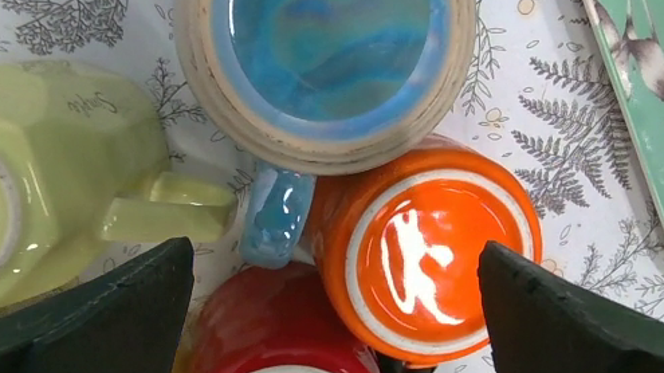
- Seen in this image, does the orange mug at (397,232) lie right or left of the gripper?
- Right.
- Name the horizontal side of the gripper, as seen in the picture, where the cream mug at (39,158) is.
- Left.
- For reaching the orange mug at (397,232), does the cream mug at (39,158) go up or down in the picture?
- Down.
